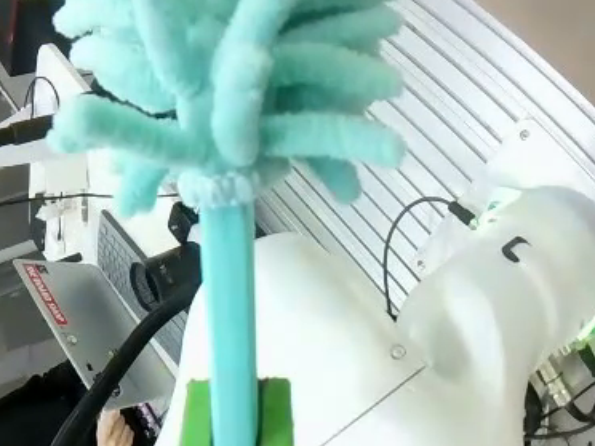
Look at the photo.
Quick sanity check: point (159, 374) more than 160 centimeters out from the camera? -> No.
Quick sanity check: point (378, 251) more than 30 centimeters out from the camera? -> Yes.
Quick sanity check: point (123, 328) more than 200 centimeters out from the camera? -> No.
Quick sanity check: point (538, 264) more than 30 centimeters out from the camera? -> Yes.
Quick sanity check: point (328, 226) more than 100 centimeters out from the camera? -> No.
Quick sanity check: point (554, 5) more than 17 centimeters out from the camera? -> Yes.
